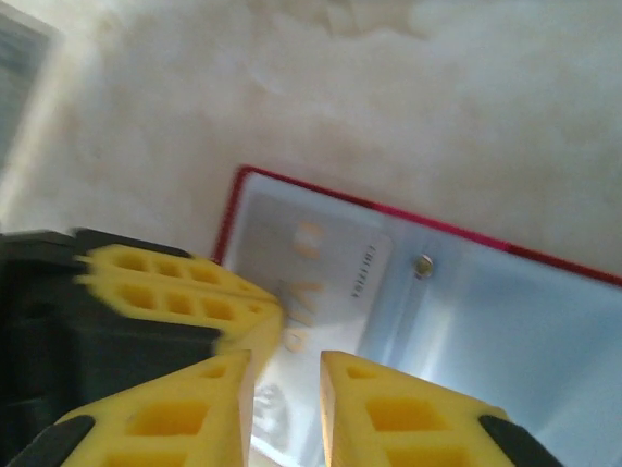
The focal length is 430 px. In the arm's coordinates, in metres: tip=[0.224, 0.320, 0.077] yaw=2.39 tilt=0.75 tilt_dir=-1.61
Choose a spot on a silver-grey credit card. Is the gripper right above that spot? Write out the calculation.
Silver-grey credit card: at (345, 255)
Spot straight below the gripper: (378, 327)
Error right in the image ≈ -0.012 m
Error up in the image ≈ 0.024 m
Image right, in the arm's axes = (cos(yaw), sin(yaw)) = (cos(2.39), sin(2.39)) = (-0.731, 0.683)
Image up, in the arm's axes = (-sin(yaw), cos(yaw)) = (-0.683, -0.731)
Move = error right × image right + error up × image up = -0.012 × (-0.731, 0.683) + 0.024 × (-0.683, -0.731) = (-0.008, -0.026) m
Target = tip + move = (0.224, 0.320) + (-0.008, -0.026) = (0.216, 0.294) m
Length of the move = √((-0.008)² + (-0.026)²) = 0.027 m
Lined up (within 0.02 m)? 0.027 ≥ 0.02, so no
